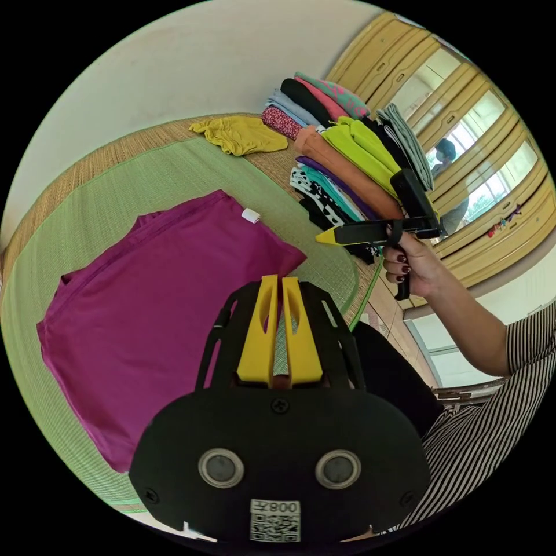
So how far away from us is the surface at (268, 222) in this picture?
About 34.7 cm.
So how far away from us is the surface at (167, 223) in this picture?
About 24.7 cm.
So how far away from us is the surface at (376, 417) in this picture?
About 4.0 cm.
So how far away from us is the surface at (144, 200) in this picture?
About 24.1 cm.
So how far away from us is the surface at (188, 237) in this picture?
About 25.6 cm.
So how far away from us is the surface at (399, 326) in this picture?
About 122.7 cm.
